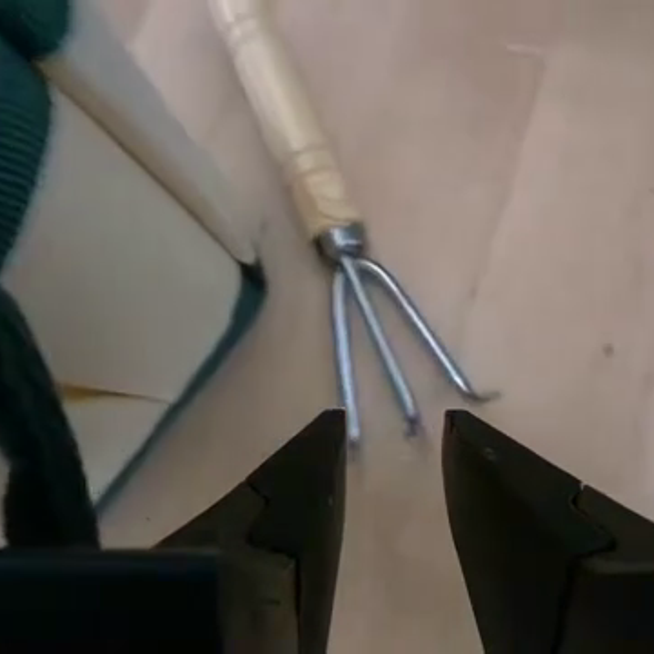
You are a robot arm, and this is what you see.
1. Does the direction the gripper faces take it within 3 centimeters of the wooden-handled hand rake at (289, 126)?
No
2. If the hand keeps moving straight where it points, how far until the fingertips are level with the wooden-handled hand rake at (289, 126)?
~9.7 centimeters
